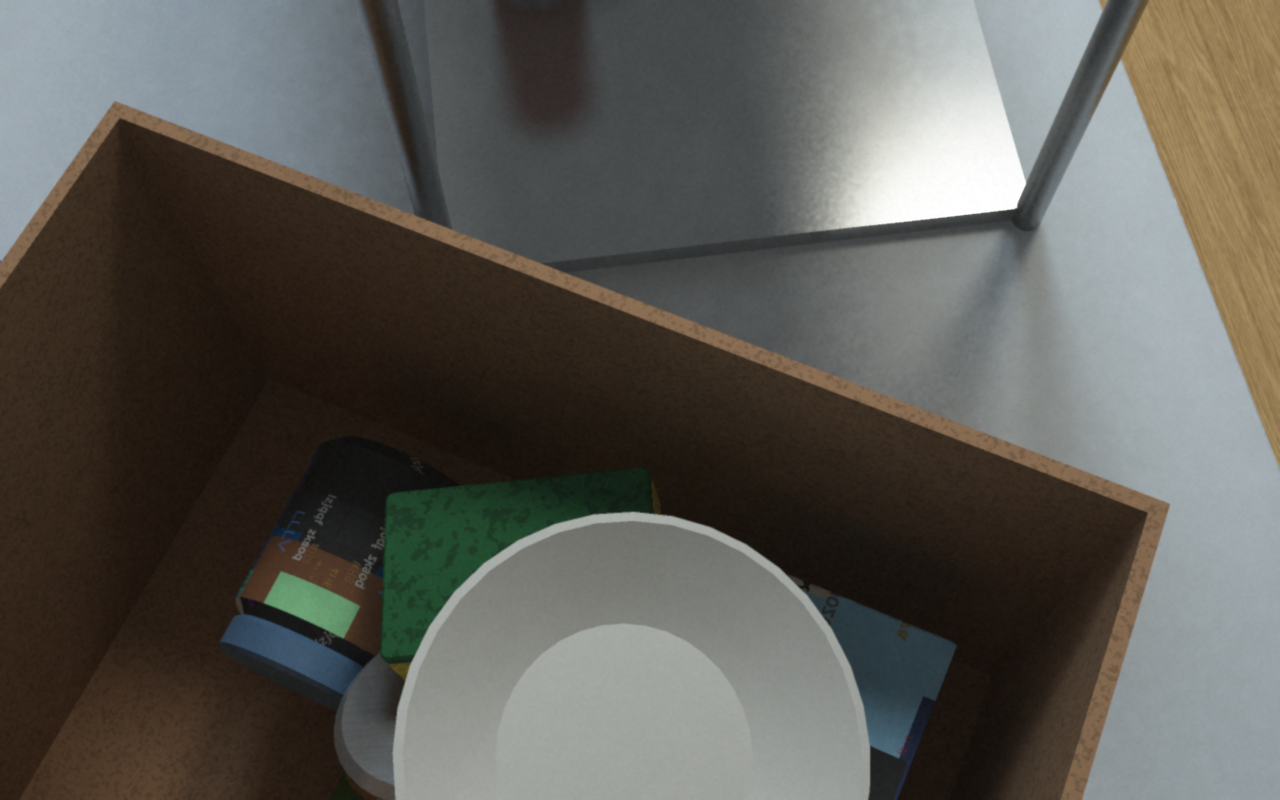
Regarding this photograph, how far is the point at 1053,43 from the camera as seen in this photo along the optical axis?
0.781m

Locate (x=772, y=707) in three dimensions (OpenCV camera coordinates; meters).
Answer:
(0.045, 0.103, 0.478)

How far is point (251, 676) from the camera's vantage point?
0.636m

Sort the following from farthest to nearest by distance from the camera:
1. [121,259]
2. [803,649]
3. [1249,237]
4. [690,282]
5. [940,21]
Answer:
[1249,237] → [940,21] → [690,282] → [121,259] → [803,649]

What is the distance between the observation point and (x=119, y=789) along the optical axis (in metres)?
0.616

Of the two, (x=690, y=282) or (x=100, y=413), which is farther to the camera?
(x=690, y=282)

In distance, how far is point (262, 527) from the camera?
665mm

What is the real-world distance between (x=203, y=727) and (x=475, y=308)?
24.9cm

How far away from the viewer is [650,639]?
48.1cm

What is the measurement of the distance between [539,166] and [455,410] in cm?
17.1

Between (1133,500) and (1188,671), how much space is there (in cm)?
23.9

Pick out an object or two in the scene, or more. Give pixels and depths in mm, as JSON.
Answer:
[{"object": "jar", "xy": [325, 571], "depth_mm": 543}]

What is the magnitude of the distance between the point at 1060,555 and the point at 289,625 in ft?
0.932

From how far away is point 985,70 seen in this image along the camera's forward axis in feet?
2.489

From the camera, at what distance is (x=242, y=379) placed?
0.668 meters

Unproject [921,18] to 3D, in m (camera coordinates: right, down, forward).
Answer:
(0.153, -0.207, 0.773)

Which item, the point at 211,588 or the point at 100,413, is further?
the point at 211,588

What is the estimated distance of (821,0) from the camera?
77.8cm
